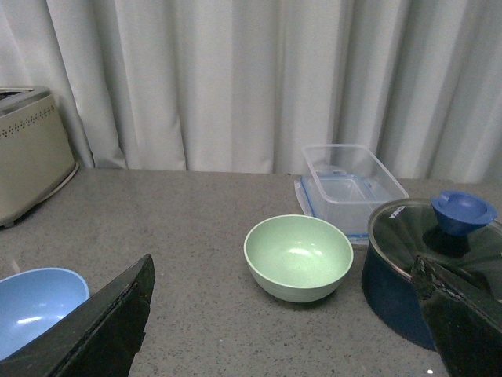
(1) lateral delta fingertips to the blue bowl at (37, 298)
Use millimetres. Say it as you would aloud.
Solution: Left by two hundred sixty-four millimetres.
(2) In the direction the gripper is pointing, how far off is the blue bowl at (37, 298)? Use millimetres. Say it as you would aloud.
Solution: One hundred seventy-nine millimetres.
(3) Determine the axial distance between the fingertips and the green bowl at (299, 255). Use millimetres. Say it as you would aloud.
Solution: Two hundred sixty-eight millimetres.
(4) which way to nudge the arm for the green bowl at (299, 255), left or right
Solution: Right.
(5) Which direction, up or down in its own view, must the hand go to point right at the blue bowl at (37, 298)?
Solution: Down.
